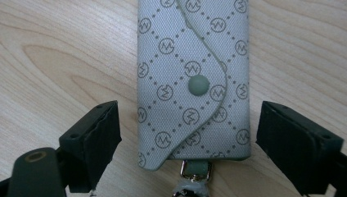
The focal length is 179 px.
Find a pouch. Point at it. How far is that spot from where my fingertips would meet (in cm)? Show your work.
Where the fingertips would meet: pixel (187, 108), depth ≈ 11.2 cm
Pouch: pixel (193, 82), depth ≈ 9.0 cm
Forward = object depth - fingertip depth = 9.0 - 11.2 = -2.2 cm
Right of the fingertips ≈ 0.1 cm
Down from the fingertips ≈ -1.4 cm
Total distance = √(forward² + right² + down²) = √((-2.2)² + 0.1² + (-1.4)²) = 2.6 cm
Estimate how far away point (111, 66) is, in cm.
11.7
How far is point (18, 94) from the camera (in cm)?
11.9
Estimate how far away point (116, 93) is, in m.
0.12
